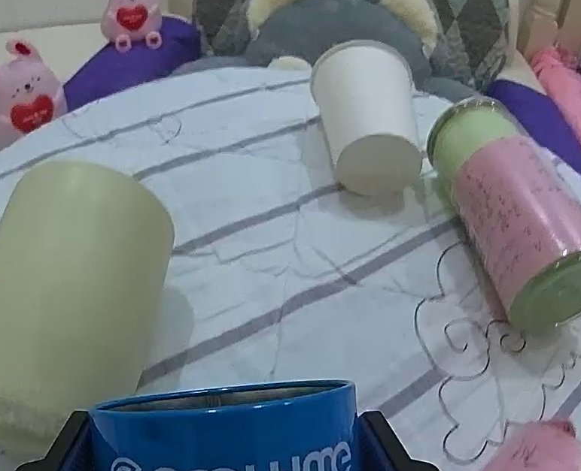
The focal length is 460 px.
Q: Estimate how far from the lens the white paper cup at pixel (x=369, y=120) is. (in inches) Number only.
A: 10.1
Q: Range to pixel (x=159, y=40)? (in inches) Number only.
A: 30.5
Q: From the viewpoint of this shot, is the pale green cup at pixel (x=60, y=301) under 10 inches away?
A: Yes.
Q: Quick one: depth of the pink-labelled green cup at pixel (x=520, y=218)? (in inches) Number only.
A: 8.1
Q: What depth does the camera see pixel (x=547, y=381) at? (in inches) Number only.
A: 7.9
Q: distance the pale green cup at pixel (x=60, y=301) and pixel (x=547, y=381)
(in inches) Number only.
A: 8.7
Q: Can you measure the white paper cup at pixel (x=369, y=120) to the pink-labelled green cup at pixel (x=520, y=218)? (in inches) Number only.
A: 3.9
